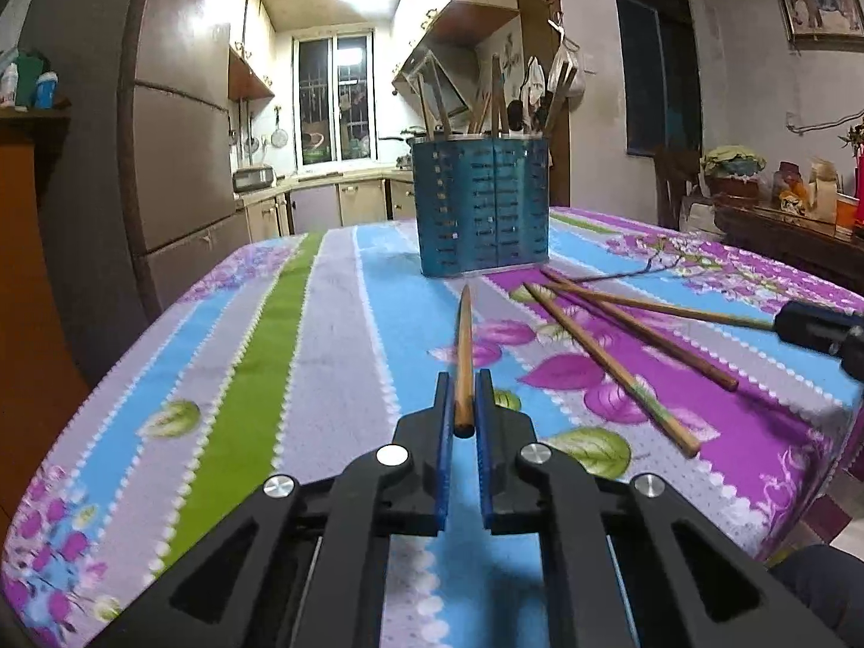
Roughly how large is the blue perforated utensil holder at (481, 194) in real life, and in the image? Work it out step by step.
Real span ≈ 13.5 cm
Edge pixels: (479, 137), (487, 269)
Span in the image = √((487 − 479)² + (269 − 137)²) = 132 px
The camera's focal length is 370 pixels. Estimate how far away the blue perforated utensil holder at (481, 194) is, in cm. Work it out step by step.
Distance = focal length × real span ÷ span in the image = 370 × 13.5 ÷ 132 = 37.8 cm
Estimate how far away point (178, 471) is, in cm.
11.9
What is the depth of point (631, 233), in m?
0.556
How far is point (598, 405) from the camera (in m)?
0.168
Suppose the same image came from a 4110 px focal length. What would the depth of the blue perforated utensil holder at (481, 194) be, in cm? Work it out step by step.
Distance = focal length × real span ÷ span in the image = 4110 × 13.5 ÷ 132 = 420.3 cm
